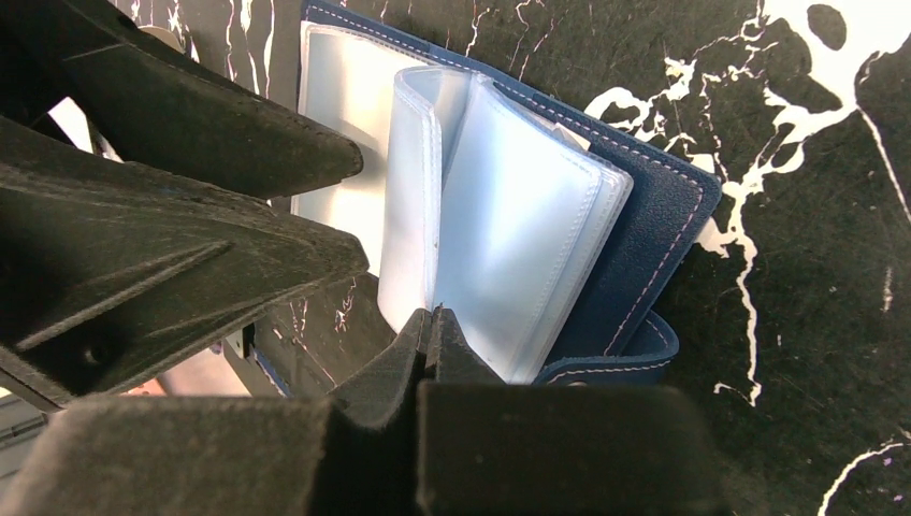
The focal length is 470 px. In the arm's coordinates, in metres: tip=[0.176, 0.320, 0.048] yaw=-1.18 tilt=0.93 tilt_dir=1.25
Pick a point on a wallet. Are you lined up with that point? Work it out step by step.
Wallet: pixel (523, 217)
Spot straight below the gripper: (500, 289)
Error right in the picture ≈ 0.021 m
Error up in the picture ≈ 0.033 m
Picture right, in the arm's axes = (cos(yaw), sin(yaw)) = (cos(-1.18), sin(-1.18)) = (0.381, -0.925)
Picture up, in the arm's axes = (-sin(yaw), cos(yaw)) = (0.925, 0.381)
Move = error right × picture right + error up × picture up = 0.021 × (0.381, -0.925) + 0.033 × (0.925, 0.381) = (0.039, -0.007) m
New position = tip + move = (0.176, 0.320) + (0.039, -0.007) = (0.215, 0.313) m
Distance to move = √(0.039² + (-0.007)²) = 0.040 m
Lined up (within 0.02 m)? 0.040 ≥ 0.02, so no
